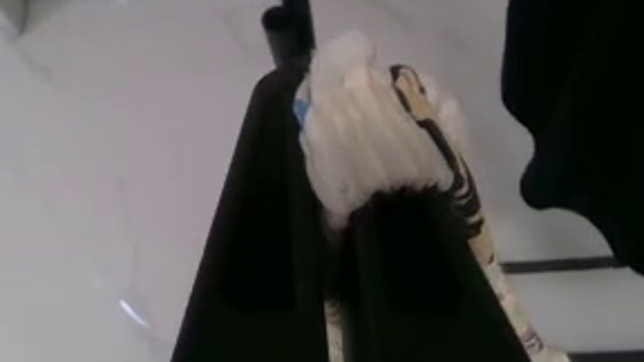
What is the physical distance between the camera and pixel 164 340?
118.6 centimetres

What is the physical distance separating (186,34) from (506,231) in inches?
29.53

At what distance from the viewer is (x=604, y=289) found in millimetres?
1172

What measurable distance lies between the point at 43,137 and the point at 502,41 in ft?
3.000

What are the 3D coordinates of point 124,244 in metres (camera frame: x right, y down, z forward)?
(-0.352, 0.112, 1.290)

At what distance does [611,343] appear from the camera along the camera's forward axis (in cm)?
114.0

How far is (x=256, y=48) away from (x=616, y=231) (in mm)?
850

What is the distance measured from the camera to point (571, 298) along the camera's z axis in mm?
1172

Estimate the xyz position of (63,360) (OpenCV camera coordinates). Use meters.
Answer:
(-0.427, 0.297, 1.205)

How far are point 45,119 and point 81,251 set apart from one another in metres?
0.315

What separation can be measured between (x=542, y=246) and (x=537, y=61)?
21.51 inches

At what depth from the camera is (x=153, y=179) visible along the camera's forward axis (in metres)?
1.345

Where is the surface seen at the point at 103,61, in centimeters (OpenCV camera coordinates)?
(-45.9, -25.2, 149.0)

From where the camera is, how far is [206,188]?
1312 millimetres

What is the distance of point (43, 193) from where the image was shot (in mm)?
1355

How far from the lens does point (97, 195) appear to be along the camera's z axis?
52.82 inches

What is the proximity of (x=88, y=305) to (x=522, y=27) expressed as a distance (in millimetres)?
871

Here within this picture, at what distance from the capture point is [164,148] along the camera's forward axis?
54.11 inches
